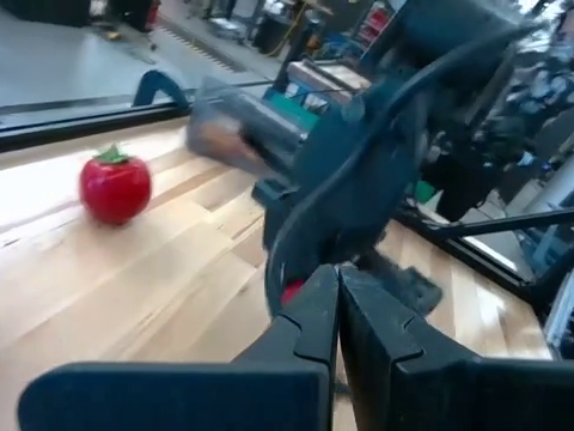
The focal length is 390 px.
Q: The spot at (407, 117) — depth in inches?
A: around 7.6 in
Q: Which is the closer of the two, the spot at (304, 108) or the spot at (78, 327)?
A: the spot at (78, 327)
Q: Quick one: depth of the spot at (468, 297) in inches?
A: around 24.4 in
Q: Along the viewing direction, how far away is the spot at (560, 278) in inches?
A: around 26.7 in
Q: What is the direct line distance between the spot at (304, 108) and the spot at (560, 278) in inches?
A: around 51.1 in
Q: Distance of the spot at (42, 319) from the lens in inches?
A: around 11.1 in
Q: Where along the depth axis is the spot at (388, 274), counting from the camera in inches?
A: around 11.1 in
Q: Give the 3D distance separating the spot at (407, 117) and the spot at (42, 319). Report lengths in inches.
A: around 11.0 in
